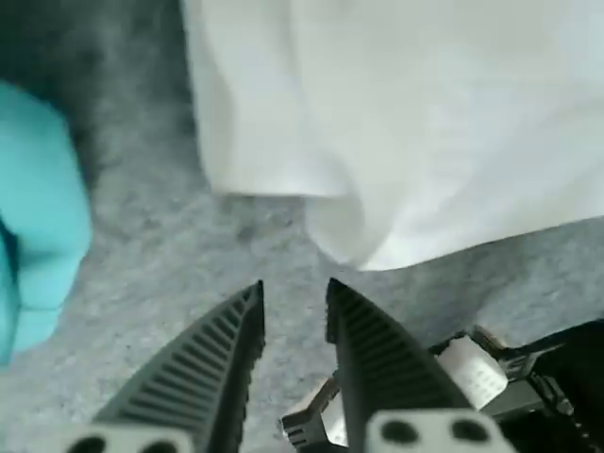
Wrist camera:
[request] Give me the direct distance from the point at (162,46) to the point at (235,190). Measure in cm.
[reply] around 4.6 cm
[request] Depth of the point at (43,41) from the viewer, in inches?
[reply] around 3.8 in
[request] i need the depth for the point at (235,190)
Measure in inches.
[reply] around 5.3 in
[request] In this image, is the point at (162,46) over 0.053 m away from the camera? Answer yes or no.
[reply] yes
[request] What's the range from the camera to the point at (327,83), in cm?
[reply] around 11.7 cm
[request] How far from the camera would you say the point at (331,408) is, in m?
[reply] around 0.239 m
